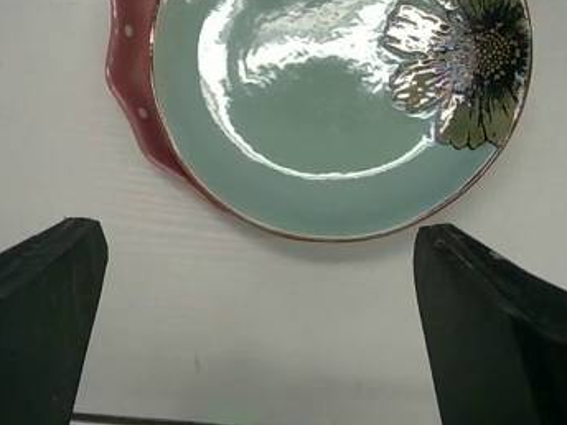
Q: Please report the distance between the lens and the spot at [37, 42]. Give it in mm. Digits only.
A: 364
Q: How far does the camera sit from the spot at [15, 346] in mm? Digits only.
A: 101
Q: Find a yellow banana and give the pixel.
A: Not in view.
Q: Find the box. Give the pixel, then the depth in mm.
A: No box in view.
